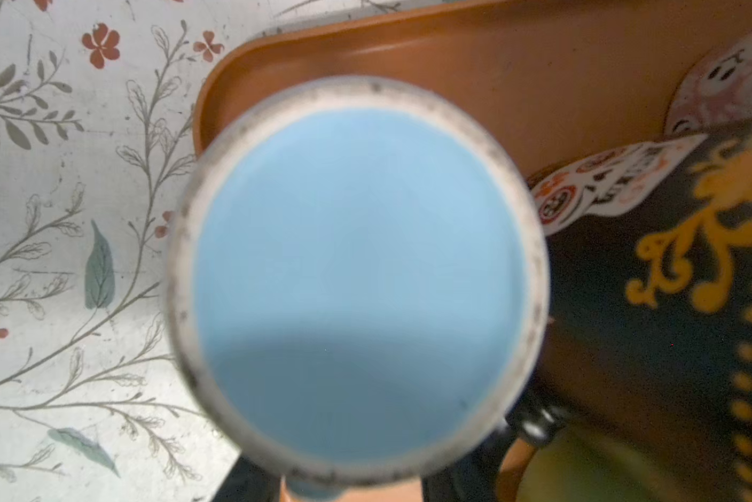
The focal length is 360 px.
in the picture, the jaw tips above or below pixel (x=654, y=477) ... above
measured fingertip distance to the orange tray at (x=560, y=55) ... 16.5 cm
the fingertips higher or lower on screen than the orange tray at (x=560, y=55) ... lower
